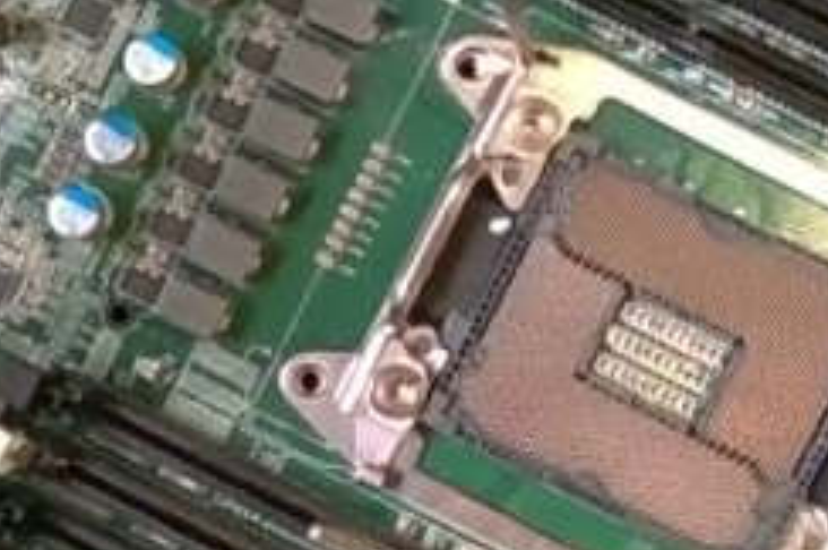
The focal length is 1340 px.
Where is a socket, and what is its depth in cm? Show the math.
Location: (653, 334)
Endpoints: (591, 504), (731, 220)
Size in the image = √((731 - 591)² + (504 - 220)²) = 317 px
Actual size ≈ 4.9 cm
Depth = focal length × actual size / size in the image = 1340 × 4.9 / 317 = 20.7 cm
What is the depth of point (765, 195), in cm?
21.0
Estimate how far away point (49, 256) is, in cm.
21.7
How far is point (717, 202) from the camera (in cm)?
21.0
